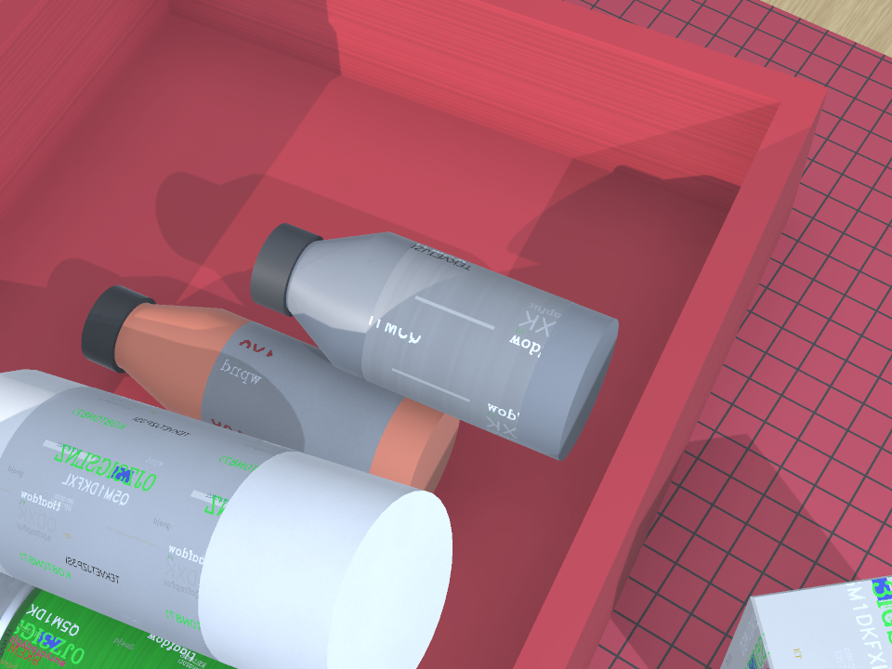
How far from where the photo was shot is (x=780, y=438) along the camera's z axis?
53.4cm

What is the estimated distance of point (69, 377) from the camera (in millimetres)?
550

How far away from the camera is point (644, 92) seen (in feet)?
1.809

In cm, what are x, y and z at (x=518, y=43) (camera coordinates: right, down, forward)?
(2.8, -11.3, 56.1)

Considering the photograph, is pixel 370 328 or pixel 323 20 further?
pixel 323 20

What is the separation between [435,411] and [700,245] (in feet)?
0.487

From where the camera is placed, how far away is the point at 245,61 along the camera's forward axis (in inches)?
24.99

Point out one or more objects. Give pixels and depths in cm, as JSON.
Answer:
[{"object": "bottle", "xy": [267, 386], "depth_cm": 49.8}]

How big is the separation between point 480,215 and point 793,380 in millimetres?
140

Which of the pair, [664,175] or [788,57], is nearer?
[664,175]

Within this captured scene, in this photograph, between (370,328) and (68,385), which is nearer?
(68,385)

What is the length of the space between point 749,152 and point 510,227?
9.9 centimetres

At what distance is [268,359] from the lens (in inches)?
19.78

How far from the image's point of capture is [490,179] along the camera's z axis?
597 millimetres

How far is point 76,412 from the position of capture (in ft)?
1.334

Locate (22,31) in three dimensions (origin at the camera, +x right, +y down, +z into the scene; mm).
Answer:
(-162, -116, 553)

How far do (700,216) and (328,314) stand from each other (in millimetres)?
183

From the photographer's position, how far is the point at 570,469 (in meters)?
0.525
